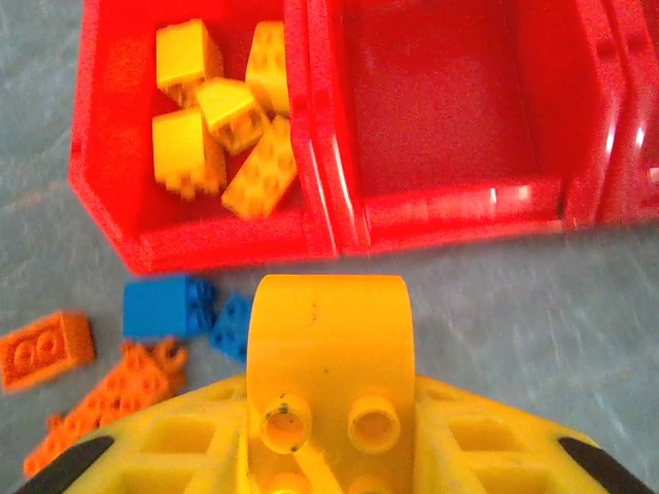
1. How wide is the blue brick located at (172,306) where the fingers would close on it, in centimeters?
roughly 3.2 centimeters
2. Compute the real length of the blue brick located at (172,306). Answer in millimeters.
It's about 48 millimeters long.
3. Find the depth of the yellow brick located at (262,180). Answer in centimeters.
About 24.4 centimeters from the camera.
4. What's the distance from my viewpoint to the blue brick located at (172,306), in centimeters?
Maybe 21.7 centimeters.
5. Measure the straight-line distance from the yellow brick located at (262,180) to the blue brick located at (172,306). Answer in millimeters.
About 89 millimeters, straight-line.
